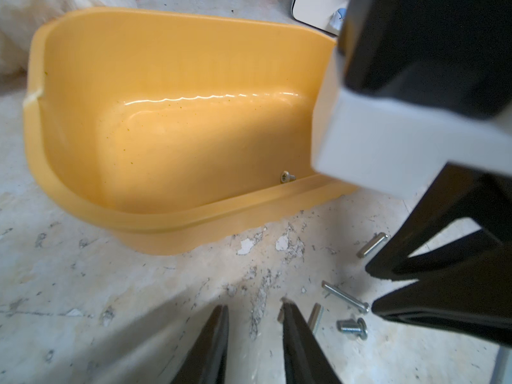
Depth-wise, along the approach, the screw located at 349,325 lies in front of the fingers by 0.03 m.
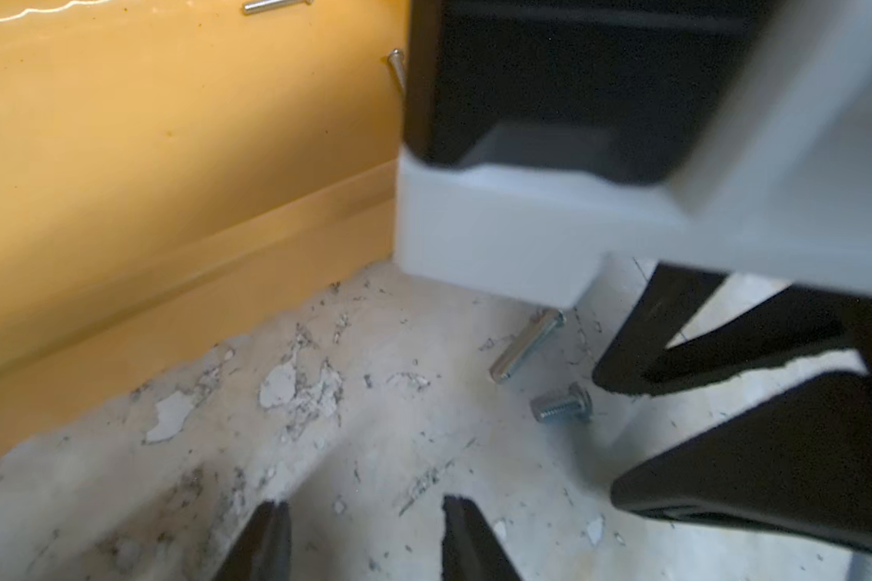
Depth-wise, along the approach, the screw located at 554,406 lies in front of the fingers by 0.06 m.
